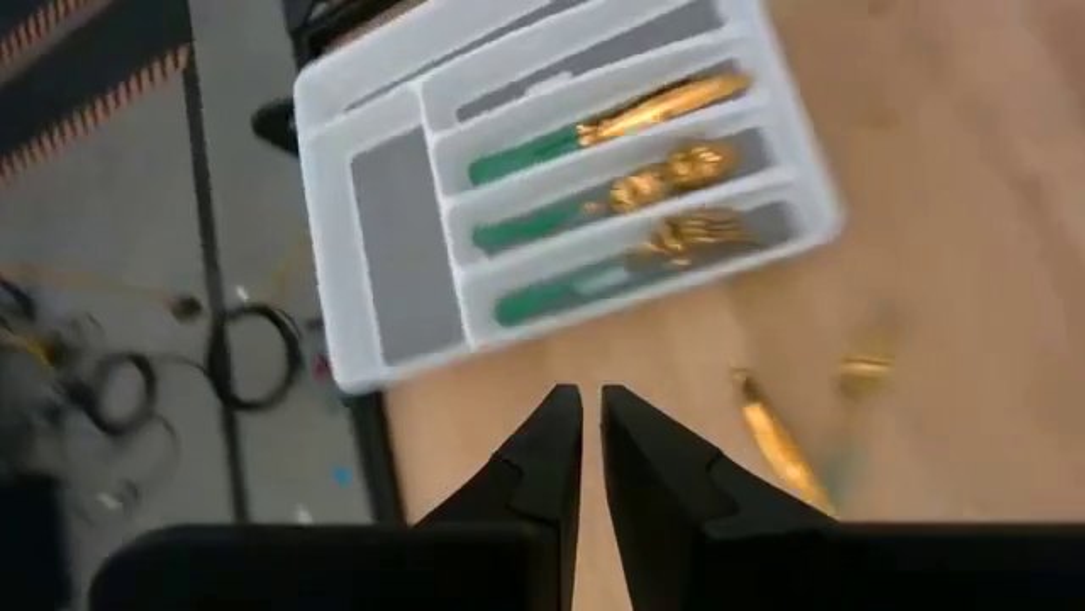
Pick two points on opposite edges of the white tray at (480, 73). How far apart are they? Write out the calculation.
Physical size ~ 38.7 cm
Edges: (310, 223), (786, 72)
Size in the image = sqrt((786 - 310)**2 + (223 - 72)**2) = 499 px
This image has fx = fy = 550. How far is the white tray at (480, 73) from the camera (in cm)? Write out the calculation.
Depth = focal length * physical size / size in the image = 550 * 38.7 / 499 = 42.7 cm
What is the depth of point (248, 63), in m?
1.835
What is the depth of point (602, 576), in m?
0.394
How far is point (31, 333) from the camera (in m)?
2.056
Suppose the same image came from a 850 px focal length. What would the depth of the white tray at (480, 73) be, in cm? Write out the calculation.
Depth = focal length * physical size / size in the image = 850 * 38.7 / 499 = 65.9 cm
